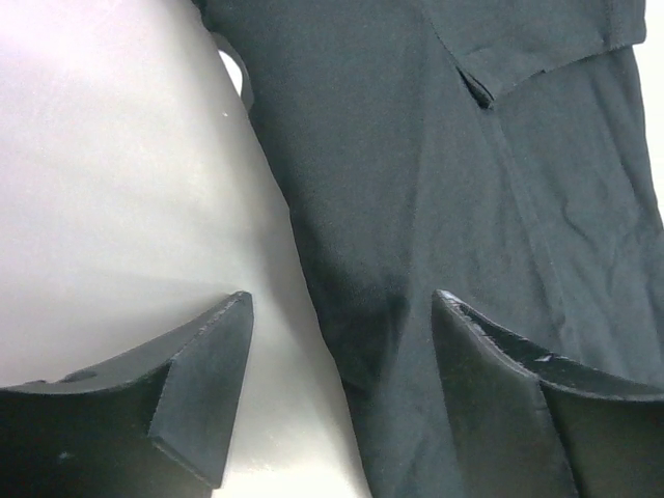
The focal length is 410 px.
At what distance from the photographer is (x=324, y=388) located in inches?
6.38

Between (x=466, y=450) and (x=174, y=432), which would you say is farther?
(x=466, y=450)

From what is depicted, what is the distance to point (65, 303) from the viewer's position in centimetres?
12.5

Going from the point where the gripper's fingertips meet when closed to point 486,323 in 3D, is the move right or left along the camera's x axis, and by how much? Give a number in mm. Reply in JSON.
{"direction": "right", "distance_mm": 39}

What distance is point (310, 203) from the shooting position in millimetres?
149

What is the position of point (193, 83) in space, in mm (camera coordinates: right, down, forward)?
(-50, -57, 139)

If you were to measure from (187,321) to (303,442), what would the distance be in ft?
0.219

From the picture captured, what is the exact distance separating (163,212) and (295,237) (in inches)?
1.83

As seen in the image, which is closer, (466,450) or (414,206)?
(466,450)

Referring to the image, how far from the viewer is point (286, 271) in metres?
0.154

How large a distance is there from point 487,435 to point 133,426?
7.3 cm

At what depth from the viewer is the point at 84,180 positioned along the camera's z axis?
0.127 metres

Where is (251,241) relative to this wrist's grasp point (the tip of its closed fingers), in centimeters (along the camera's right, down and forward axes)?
(-3.2, -2.2, -0.1)

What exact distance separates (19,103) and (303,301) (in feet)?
0.361

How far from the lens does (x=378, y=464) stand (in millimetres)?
169

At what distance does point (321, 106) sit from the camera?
0.496 ft

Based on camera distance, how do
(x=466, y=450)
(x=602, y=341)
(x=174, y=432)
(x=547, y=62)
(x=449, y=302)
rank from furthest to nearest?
(x=602, y=341), (x=547, y=62), (x=449, y=302), (x=466, y=450), (x=174, y=432)

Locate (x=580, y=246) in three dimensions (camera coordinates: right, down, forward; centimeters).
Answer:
(13.2, -0.2, 21.8)

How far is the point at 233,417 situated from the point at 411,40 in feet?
0.516

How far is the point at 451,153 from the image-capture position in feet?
0.576

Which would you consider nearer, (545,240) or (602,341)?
(545,240)

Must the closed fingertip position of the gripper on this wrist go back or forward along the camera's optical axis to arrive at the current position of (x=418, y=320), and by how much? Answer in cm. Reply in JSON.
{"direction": "forward", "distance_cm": 2.3}

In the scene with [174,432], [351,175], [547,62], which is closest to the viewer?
[174,432]

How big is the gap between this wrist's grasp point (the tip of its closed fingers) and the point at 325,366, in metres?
0.031

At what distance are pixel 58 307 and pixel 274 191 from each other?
7.9cm

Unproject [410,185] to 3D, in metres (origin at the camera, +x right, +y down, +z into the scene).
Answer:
(0.030, -0.026, 0.167)

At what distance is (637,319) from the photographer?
0.244 metres
